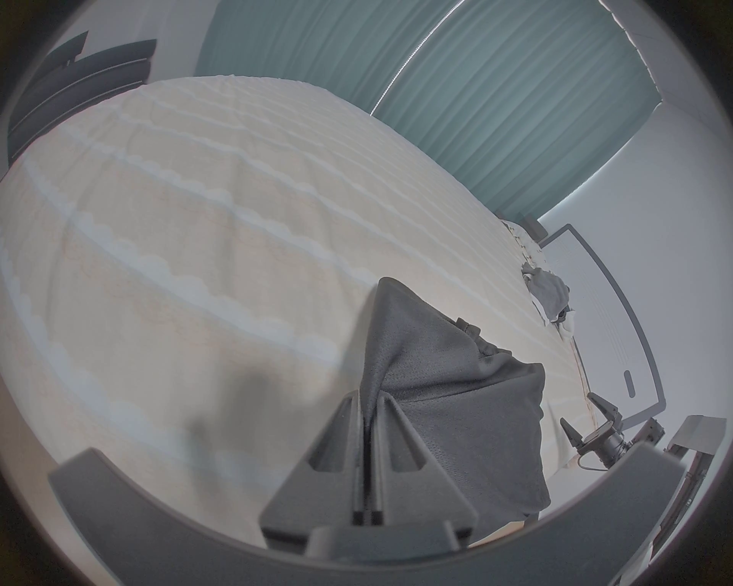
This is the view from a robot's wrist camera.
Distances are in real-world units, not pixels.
Query: What is the distance between the spot at pixel column 509, row 190 and the spot at pixel column 355, row 211, measured point to point?
Result: 186.7cm
Query: closer to camera: the spot at pixel column 355, row 211 or the spot at pixel column 477, row 195?
Result: the spot at pixel column 355, row 211
Query: What distance separates the spot at pixel column 409, row 118 from the camera?
Result: 110.0cm
Query: Let me know the depth of the spot at pixel column 218, row 162.
Result: 14.2cm
Query: Please determine how far apart the spot at pixel column 477, row 195 and the spot at pixel column 234, row 453 are.
Result: 194.7cm
Query: What margin of depth does the spot at pixel column 355, row 116 have over the spot at pixel column 234, row 453?
Result: 54.1cm
Query: what is distance of the spot at pixel column 509, row 190 to the camera
Result: 135.7cm
